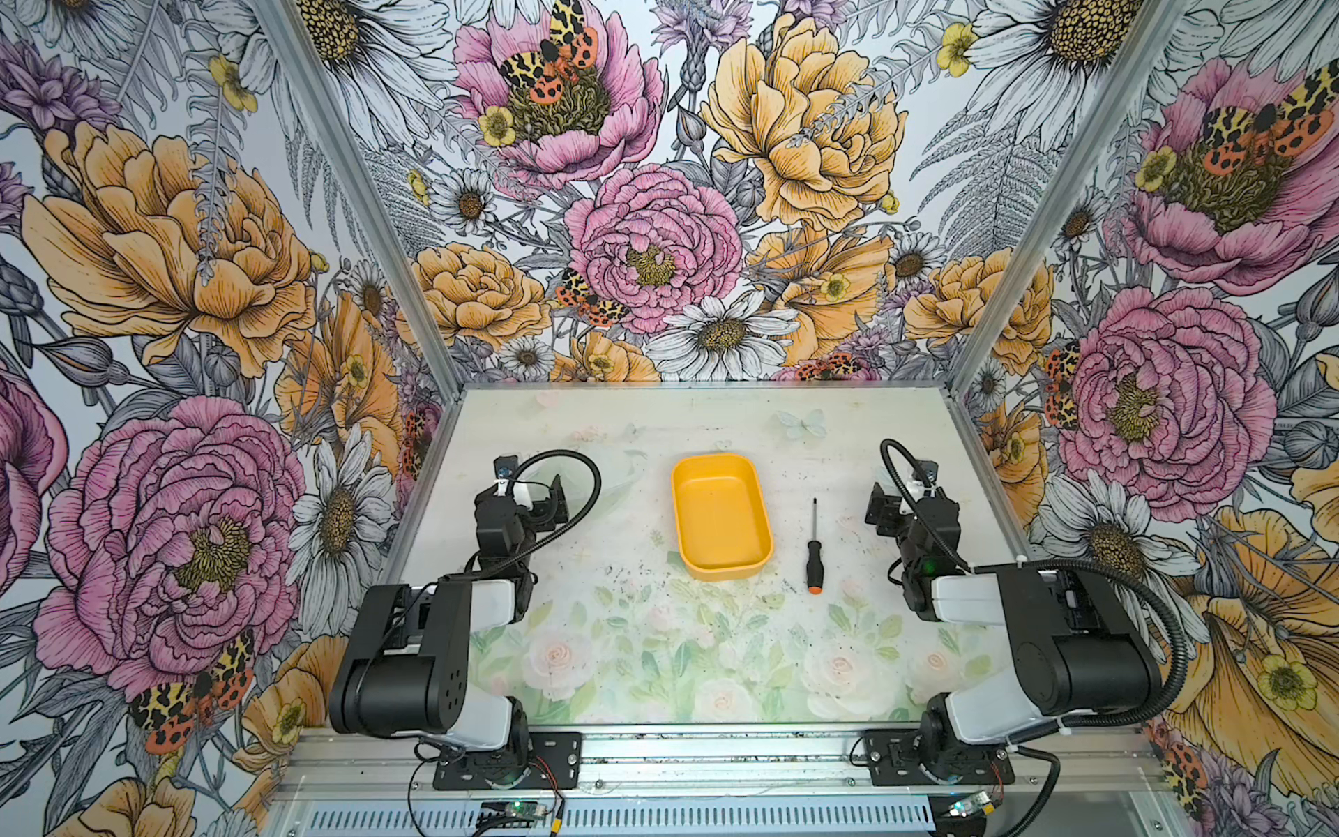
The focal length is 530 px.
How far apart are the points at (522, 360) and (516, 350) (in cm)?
3.1
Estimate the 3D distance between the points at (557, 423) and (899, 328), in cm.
78.7
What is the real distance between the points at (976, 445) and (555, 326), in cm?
97.4
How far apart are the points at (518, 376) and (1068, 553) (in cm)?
117.7
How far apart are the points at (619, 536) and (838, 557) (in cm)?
40.5
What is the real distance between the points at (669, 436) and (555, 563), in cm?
35.6
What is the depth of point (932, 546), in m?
0.725
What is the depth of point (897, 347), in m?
1.212
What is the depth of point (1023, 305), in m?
1.050
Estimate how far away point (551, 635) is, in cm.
87.6
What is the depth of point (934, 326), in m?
1.156
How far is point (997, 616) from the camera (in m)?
0.574
